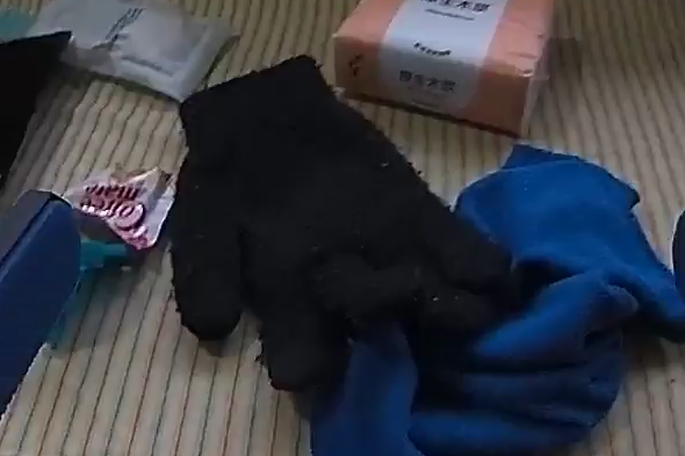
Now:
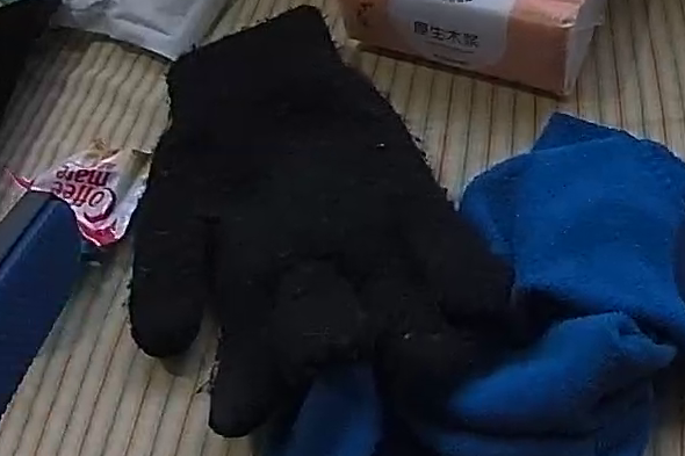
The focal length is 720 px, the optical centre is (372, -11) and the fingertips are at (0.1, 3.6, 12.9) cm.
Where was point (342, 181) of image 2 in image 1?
[356, 193]
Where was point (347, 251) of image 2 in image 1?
[371, 244]
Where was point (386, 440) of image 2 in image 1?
[421, 386]
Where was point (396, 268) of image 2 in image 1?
[414, 255]
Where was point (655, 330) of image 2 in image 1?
[625, 285]
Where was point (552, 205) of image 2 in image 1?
[530, 206]
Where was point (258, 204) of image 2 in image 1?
[284, 212]
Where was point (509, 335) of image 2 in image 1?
[507, 302]
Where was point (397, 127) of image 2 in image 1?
[394, 152]
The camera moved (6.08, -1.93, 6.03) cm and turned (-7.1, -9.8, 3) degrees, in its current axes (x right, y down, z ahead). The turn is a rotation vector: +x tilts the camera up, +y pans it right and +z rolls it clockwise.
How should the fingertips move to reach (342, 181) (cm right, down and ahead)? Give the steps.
In image 1: (356, 193)
Lens distortion: small
With the camera's turn undone = (356, 193) rotated by (7.1, 9.8, -3) degrees = (487, 98)
Shift in x = 487 − 342 = 145 px
Pixels from centre = 487 − 372 = 115 px
Depth = (focal length × move right − pixels from centre × move ahead) / shift = (720 × 6.08 − 115 × 6.03) / 145 = (4377.6 − 693.45) / 145 = 3684.15 / 145 = 25.4 cm
Right of the camera = (x − centre x) × depth / focal length = (342 − 372) × 25.4 / 720 = -1.1 cm
Down from the camera = (y − centre y) × depth / focal length = (181 − (-11)) × 25.4 / 720 = 6.8 cm
From the fingertips = (right, down, depth) − fingertips = (-1.1, 6.8, 25.4) − (0.1, 3.6, 12.9) = (-1.2, 3.2, 12.5) cm
Between the fingers? no
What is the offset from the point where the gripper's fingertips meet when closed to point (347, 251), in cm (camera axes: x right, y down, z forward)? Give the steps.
In image 1: (371, 244)
Lens distortion: small
With the camera's turn undone = (371, 244) rotated by (7.1, 9.8, -3) degrees = (504, 147)
Shift in x = 504 − 347 = 157 px
Pixels from centre = 504 − 372 = 132 px
Depth = (focal length × move right − pixels from centre × move ahead) / shift = (720 × 6.08 − 132 × 6.03) / 157 = (4377.6 − 795.96) / 157 = 3581.64 / 157 = 22.8 cm
Right of the camera ≈ -0.8 cm
Down from the camera ≈ 8.7 cm
From the fingertips = (right, down, depth) − fingertips = (-0.8, 8.7, 22.8) − (0.1, 3.6, 12.9) = (-0.9, 5.1, 9.9) cm
Between the fingers? no
